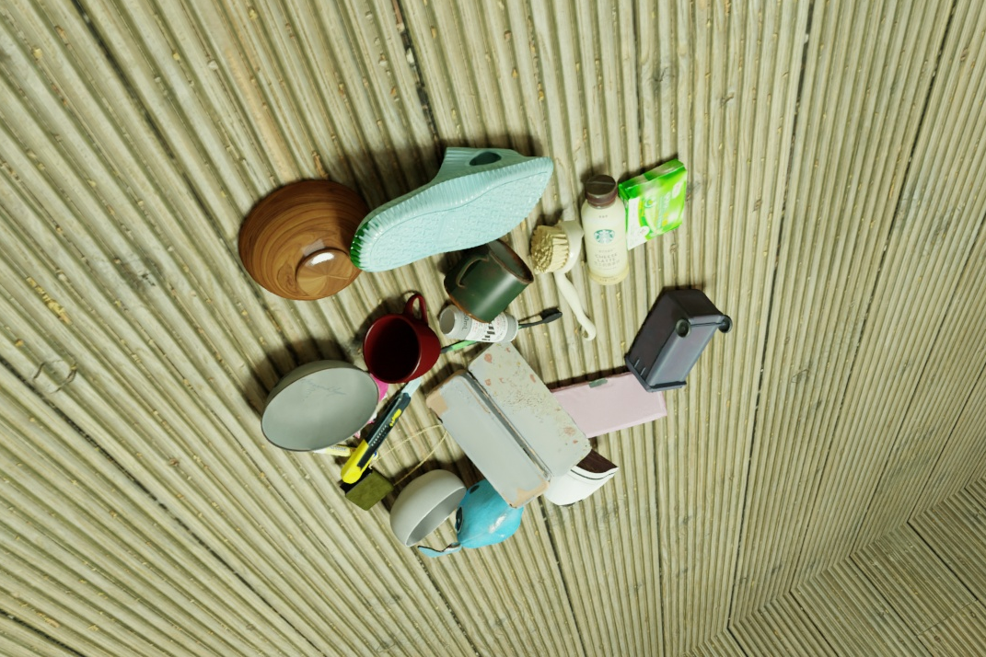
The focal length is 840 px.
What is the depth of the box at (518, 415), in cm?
120.4
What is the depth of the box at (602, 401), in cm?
141.0
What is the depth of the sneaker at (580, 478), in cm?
141.8
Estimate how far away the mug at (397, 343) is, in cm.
107.0
